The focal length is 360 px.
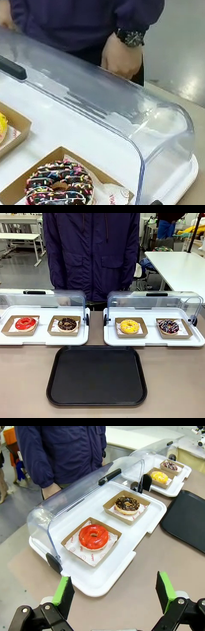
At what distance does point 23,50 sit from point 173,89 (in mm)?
1678

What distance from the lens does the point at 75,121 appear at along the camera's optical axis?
62.1cm

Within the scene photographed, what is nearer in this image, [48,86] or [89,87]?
[48,86]

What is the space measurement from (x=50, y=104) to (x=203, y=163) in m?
1.19

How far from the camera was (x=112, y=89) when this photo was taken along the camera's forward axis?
43.7 centimetres

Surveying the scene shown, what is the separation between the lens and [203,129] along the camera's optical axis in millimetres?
1833

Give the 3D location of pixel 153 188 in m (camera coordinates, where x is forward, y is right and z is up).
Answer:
(0.426, 0.064, -0.105)

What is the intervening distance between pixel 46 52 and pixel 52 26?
320 mm

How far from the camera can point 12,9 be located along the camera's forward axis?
0.84 meters

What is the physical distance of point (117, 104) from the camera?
16.05 inches

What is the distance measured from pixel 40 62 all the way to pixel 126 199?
0.720 feet

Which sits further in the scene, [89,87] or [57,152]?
[57,152]

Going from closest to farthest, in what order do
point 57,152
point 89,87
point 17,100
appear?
point 89,87 < point 57,152 < point 17,100

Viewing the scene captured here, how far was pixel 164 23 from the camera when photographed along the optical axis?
2.70 metres

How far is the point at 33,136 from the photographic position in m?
0.59

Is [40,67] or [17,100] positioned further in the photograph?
[17,100]

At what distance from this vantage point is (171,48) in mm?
2425

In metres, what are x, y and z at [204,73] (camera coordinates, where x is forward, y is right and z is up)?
(2.210, 0.653, 0.186)

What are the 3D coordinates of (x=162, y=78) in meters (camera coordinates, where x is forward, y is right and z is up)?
(2.167, 0.368, 0.148)

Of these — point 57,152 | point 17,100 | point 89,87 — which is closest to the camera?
point 89,87

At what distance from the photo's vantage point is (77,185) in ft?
1.55

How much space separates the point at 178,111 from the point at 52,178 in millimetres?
194

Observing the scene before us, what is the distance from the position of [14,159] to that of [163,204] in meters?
0.25
